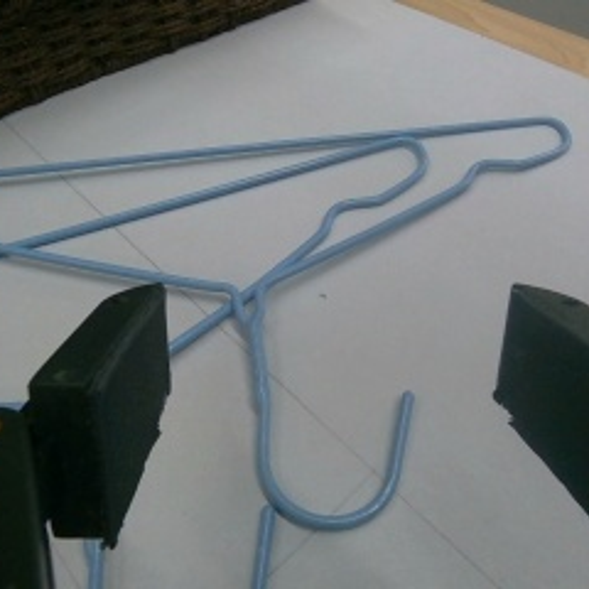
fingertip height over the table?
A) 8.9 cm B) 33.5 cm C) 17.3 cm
A) 8.9 cm
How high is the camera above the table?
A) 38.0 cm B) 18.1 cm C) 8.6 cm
B) 18.1 cm
